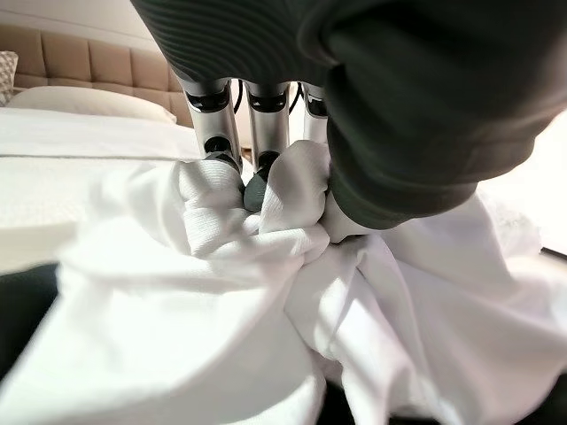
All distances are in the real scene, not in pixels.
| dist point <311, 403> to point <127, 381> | 6.8 cm |
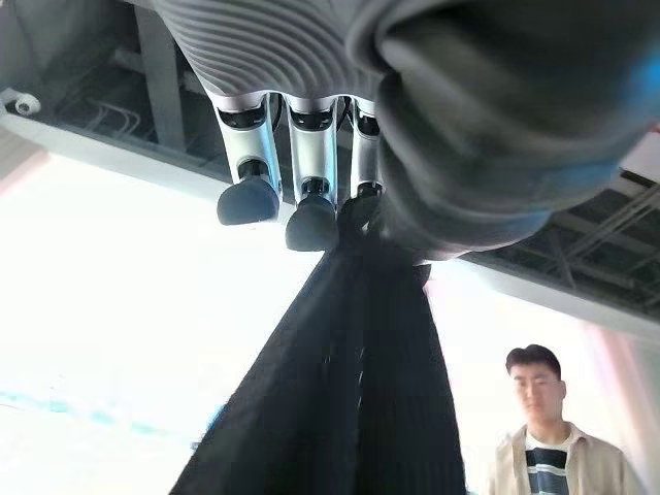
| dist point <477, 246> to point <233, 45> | 7.1 cm |
